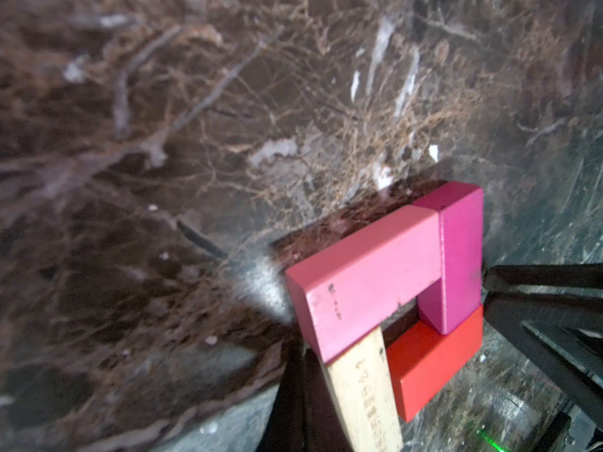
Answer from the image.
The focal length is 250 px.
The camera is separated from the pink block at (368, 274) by 8.5 centimeters.
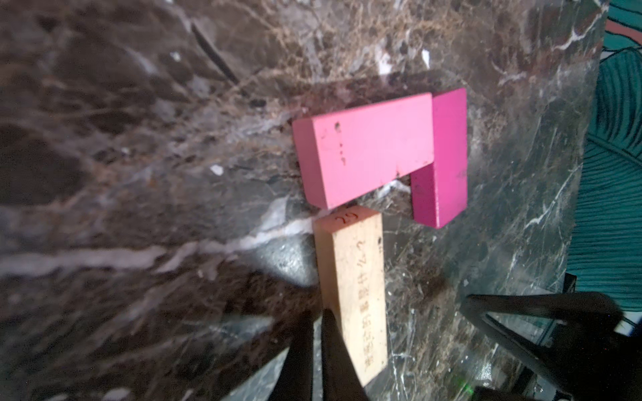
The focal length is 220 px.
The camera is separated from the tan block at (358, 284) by 9.0 centimeters.
